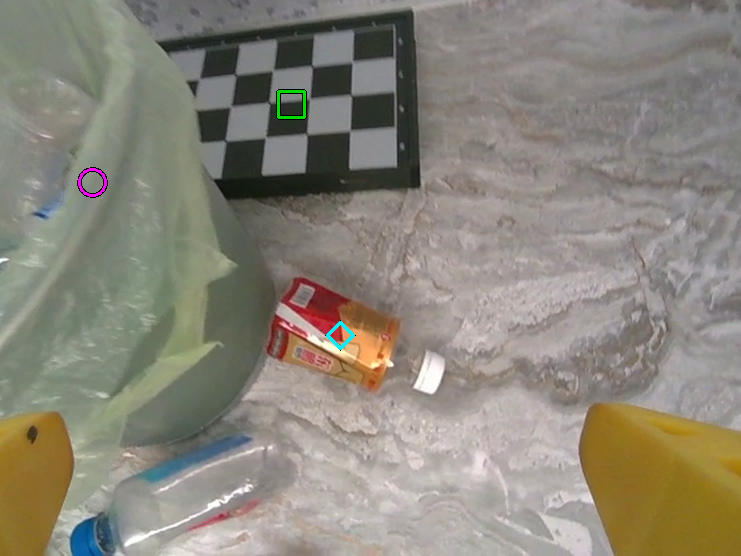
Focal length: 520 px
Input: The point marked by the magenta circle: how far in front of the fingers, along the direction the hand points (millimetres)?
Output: 103 mm.
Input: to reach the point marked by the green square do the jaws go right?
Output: No.
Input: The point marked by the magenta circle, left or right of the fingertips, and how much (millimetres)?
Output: 80 mm left.
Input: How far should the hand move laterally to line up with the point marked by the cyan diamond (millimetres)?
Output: 14 mm right.
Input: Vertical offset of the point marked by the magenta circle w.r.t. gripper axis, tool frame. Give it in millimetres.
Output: 12 mm up.
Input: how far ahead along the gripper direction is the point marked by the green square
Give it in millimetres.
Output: 432 mm.
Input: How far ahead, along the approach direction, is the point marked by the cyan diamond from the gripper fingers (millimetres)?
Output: 238 mm.
